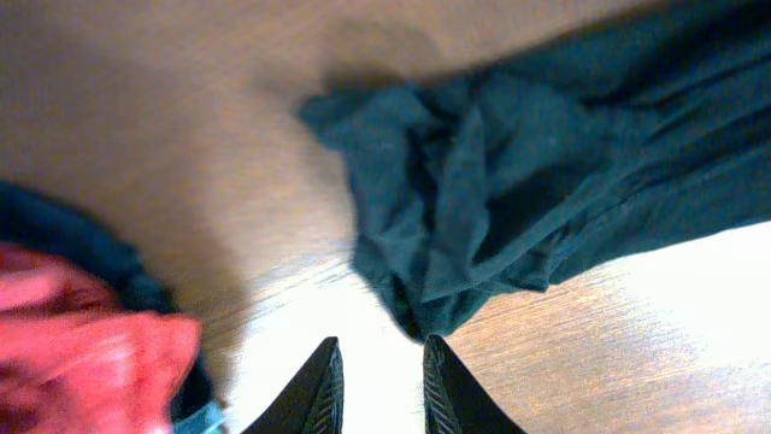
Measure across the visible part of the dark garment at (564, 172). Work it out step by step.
Actual span ≈ 14.3 cm
Opposite edges: (533, 51), (589, 267)
Apparent span = √((589 - 533)² + (267 - 51)²) = 223 px
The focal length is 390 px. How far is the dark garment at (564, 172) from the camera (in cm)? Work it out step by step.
Depth = focal length × actual span / apparent span = 390 × 14.3 / 223 = 25.0 cm
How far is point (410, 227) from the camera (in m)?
0.231
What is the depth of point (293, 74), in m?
0.245
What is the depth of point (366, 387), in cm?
33.9
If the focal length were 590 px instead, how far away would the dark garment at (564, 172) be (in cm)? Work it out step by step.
Depth = focal length × actual span / apparent span = 590 × 14.3 / 223 = 37.8 cm
